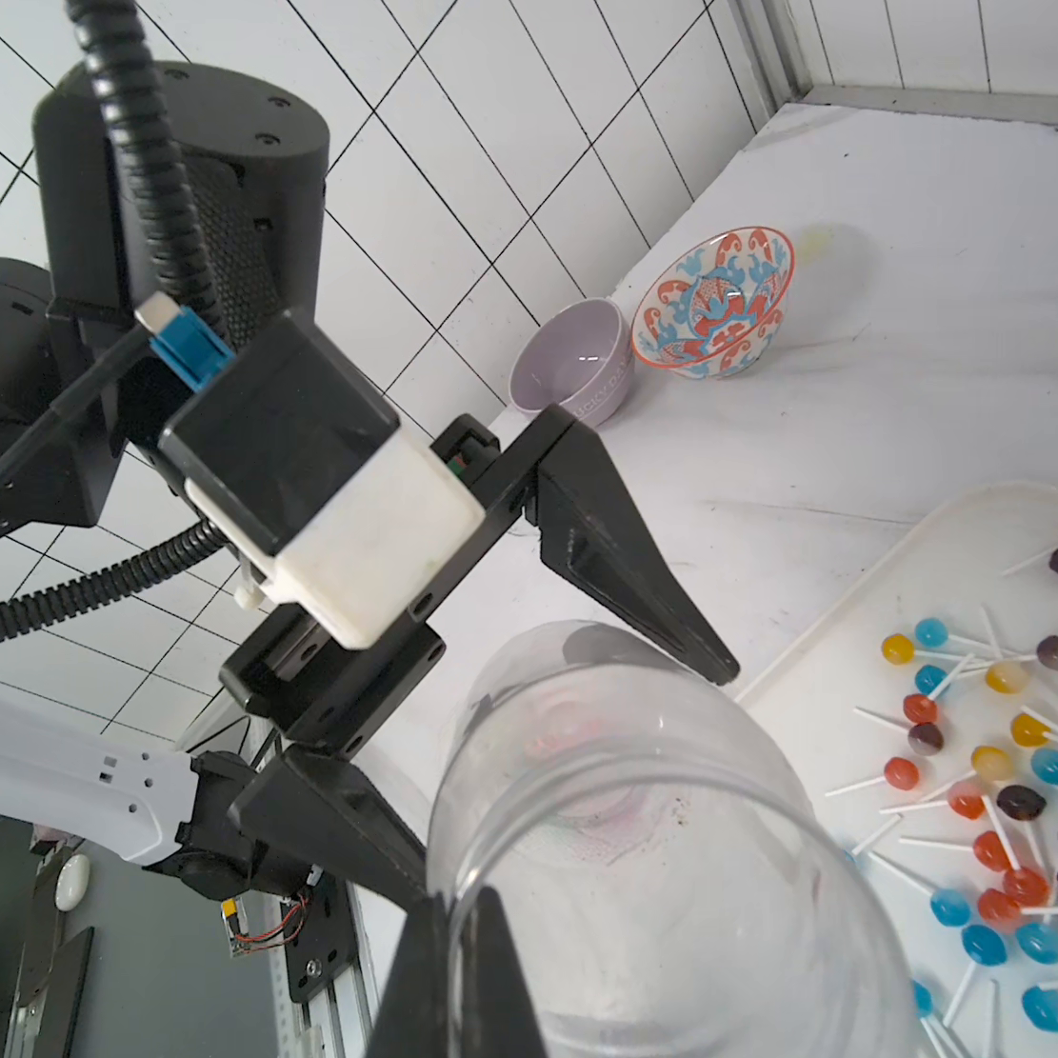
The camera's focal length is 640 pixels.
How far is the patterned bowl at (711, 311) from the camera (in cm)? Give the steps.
True size ≈ 12.2 cm
Edge pixels: (688, 377), (736, 228)
Apparent size = √((736 - 688)² + (377 - 228)²) = 157 px
Depth = focal length · true size / apparent size = 640 · 12.2 / 157 = 49.7 cm
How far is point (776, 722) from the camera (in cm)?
36.3
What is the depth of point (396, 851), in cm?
16.7
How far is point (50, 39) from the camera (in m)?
0.46
